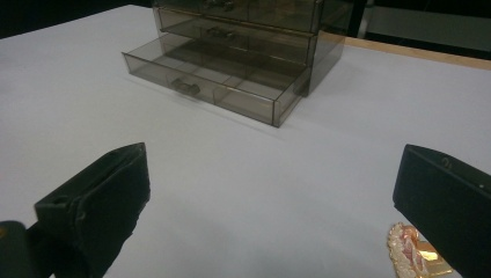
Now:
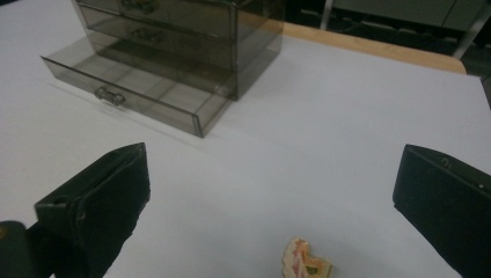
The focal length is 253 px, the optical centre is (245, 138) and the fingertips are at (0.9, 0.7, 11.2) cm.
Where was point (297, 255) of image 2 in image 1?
[406, 240]
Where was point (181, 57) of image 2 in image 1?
[252, 54]
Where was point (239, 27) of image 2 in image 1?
[321, 21]
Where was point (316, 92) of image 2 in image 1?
[386, 92]
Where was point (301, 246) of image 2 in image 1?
[409, 231]
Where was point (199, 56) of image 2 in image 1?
[272, 51]
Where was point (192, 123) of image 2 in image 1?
[271, 110]
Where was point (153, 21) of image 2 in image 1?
[231, 19]
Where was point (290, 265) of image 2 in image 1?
[399, 250]
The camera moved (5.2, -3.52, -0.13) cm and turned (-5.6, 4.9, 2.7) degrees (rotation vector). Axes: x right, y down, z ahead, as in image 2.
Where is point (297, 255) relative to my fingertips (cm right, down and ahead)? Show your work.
Match in image 1: (406, 240)
Lens distortion: small
Without the rotation = (406, 240) rotated by (5.6, -4.9, -2.7) degrees = (376, 202)
Disparity in x = 376 - 297 = 79 px
Pixels from centre = 376 - 245 = 131 px
Depth = (focal length * move right - pixels from centre * move ahead) / disparity = (253 * 5.2 - 131 * (-0.13)) / 79 = (1315.6 - (-17.03)) / 79 = 1332.63 / 79 = 16.9 cm
Right of the camera = (x - centre x) * depth / focal length = (297 - 245) * 16.9 / 253 = 3.5 cm
Down from the camera = (y - centre y) * depth / focal length = (255 - 138) * 16.9 / 253 = 7.8 cm
From the fingertips = (right, down, depth) - fingertips = (3.5, 7.8, 16.9) - (0.9, 0.7, 11.2) = (2.6, 7.1, 5.7) cm
If I closed now, would that point be between the fingertips? no
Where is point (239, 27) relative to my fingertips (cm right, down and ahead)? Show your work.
Match in image 1: (321, 21)
Lens distortion: small
Without the rotation = (321, 21) rotated by (5.6, -4.9, -2.7) degrees = (295, -11)
Disparity in x = 295 - 239 = 56 px
Pixels from centre = 295 - 245 = 50 px
Depth = (focal length * move right - pixels from centre * move ahead) / disparity = (253 * 5.2 - 50 * (-0.13)) / 56 = (1315.6 - (-6.5)) / 56 = 1322.1 / 56 = 23.6 cm
Right of the camera ~ -0.6 cm
Down from the camera ~ -10.5 cm
From the fingertips = (right, down, depth) - fingertips = (-0.6, -10.5, 23.6) - (0.9, 0.7, 11.2) = (-1.5, -11.2, 12.4) cm
If I closed now, would that point be between the fingertips? no
